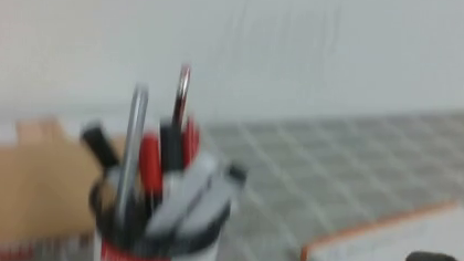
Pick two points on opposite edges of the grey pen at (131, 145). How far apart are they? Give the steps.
True size ≈ 8.9 cm
Edges: (118, 228), (142, 85)
Size in the image = √((142 - 118)² + (228 - 85)²) = 145 px
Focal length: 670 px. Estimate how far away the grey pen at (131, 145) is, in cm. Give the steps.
Depth = focal length · true size / size in the image = 670 · 8.9 / 145 = 41.1 cm
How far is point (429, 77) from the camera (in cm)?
83.1
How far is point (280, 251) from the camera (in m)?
0.549
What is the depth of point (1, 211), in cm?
51.2
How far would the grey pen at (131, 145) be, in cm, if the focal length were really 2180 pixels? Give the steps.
Depth = focal length · true size / size in the image = 2180 · 8.9 / 145 = 133.8 cm
